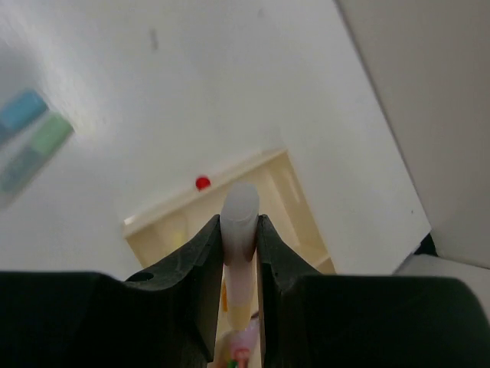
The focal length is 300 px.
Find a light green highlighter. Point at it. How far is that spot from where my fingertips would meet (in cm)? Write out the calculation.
Where the fingertips would meet: at (239, 220), depth ≈ 14.9 cm
Light green highlighter: at (55, 130), depth ≈ 33.8 cm
Ahead = object depth - fingertip depth = 33.8 - 14.9 = 18.9 cm
Right of the fingertips ≈ -21.7 cm
Down from the fingertips ≈ -7.7 cm
Distance = √(ahead² + right² + down²) = √(18.9² + (-21.7)² + (-7.7)²) = 29.8 cm
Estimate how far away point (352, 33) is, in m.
0.519
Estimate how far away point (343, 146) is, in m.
0.524
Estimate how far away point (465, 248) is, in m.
0.585
